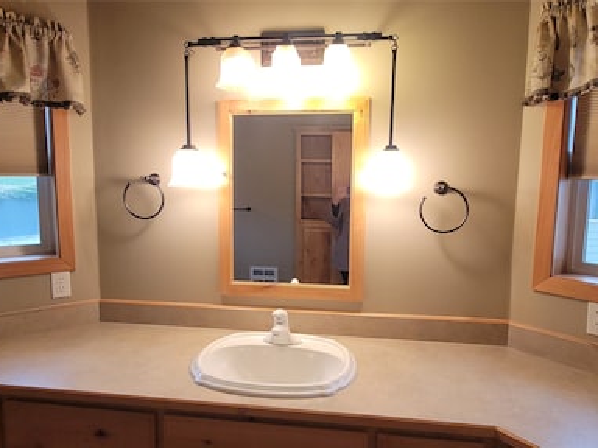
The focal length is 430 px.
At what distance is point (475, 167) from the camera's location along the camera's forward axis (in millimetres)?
1521

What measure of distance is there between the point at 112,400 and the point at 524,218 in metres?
1.44

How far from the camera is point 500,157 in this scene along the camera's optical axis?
1500mm

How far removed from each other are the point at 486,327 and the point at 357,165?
77cm

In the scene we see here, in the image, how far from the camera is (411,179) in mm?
1570

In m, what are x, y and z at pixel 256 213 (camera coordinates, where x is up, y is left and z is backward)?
(0.04, 0.17, -1.68)

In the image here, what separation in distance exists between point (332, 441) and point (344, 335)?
21.1 inches

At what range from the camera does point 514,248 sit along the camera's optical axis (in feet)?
5.00

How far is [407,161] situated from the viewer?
1.56 m

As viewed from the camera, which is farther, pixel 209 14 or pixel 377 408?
pixel 209 14

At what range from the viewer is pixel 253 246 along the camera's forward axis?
5.58ft

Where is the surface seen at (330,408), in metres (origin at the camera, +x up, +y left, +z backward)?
(-0.49, -0.09, -1.13)

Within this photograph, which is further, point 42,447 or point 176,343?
point 176,343

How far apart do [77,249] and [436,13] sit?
1639 millimetres

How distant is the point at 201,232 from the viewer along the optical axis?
1723 millimetres

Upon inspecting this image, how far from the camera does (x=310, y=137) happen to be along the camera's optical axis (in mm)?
1602

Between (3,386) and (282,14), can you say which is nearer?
(3,386)

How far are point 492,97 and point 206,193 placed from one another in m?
1.12

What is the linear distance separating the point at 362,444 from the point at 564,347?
0.79m

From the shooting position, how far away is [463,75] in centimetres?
150

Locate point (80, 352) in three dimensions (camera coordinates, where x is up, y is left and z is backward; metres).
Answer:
(-0.45, 0.76, -1.49)
